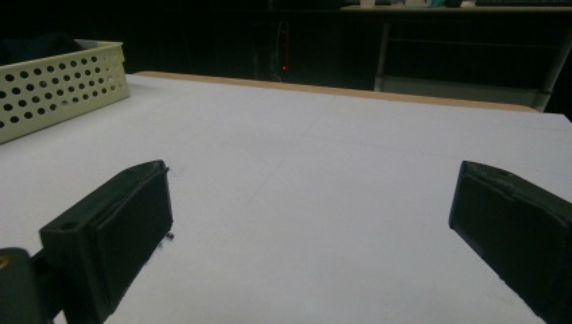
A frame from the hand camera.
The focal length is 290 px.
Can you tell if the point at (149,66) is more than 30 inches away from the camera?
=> Yes
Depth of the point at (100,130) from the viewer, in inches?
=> The camera is 14.6 inches from the point at (100,130).
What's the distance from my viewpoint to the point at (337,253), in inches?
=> I'd say 7.5 inches.
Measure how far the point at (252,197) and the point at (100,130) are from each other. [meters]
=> Straight line: 0.254 meters.
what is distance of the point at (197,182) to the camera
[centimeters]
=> Depth: 26.2 centimeters.
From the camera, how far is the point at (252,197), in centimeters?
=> 24.2 centimeters, roughly.
